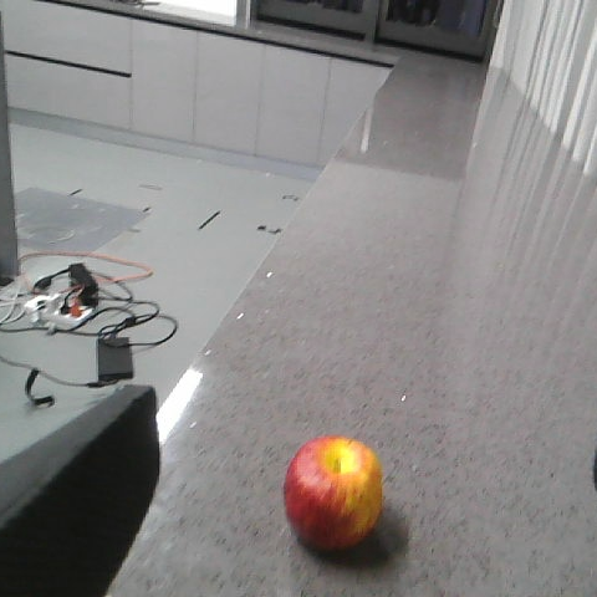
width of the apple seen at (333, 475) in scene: 2.7 inches
